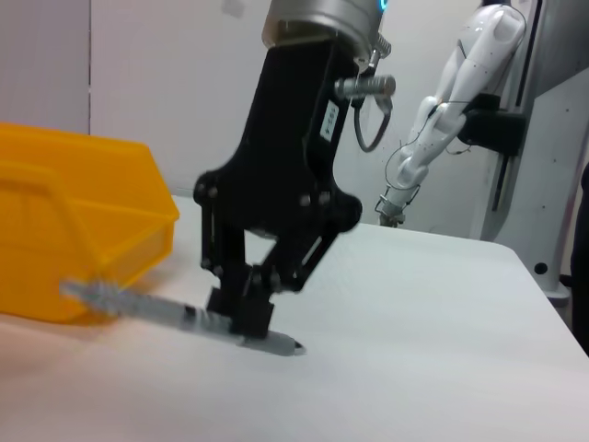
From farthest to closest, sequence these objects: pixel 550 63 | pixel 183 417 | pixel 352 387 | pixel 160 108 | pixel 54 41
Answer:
pixel 550 63, pixel 160 108, pixel 54 41, pixel 352 387, pixel 183 417

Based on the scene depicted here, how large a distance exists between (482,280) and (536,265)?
148.6 centimetres

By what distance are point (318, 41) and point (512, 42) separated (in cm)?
163.7

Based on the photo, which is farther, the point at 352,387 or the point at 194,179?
the point at 194,179

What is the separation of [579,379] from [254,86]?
1.767ft

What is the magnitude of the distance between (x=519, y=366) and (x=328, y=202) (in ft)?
0.834

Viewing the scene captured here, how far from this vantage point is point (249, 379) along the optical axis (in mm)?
381

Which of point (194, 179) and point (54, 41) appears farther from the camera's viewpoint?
point (194, 179)

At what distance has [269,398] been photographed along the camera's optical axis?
0.363 meters

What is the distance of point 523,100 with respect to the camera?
181.8 cm

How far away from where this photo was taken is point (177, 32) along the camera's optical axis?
0.772 metres

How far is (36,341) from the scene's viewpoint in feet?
1.309

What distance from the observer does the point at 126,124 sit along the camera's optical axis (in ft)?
2.687

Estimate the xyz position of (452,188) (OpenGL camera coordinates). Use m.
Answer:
(0.634, 0.136, -2.178)

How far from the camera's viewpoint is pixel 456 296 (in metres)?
0.560

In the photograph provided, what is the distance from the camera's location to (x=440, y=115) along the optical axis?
5.950 feet

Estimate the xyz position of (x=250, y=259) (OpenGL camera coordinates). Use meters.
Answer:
(-0.041, -0.038, -0.601)
